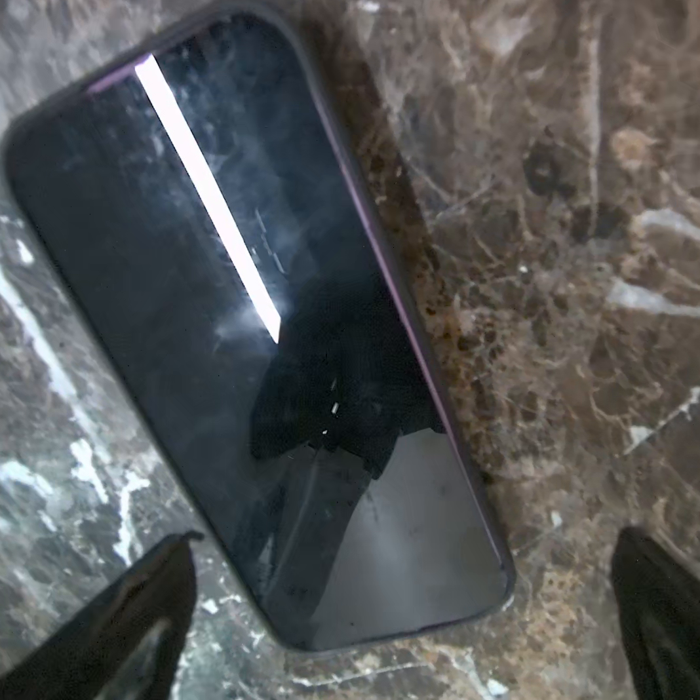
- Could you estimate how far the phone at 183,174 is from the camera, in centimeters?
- 9.1 cm
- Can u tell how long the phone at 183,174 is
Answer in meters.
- 0.148 m
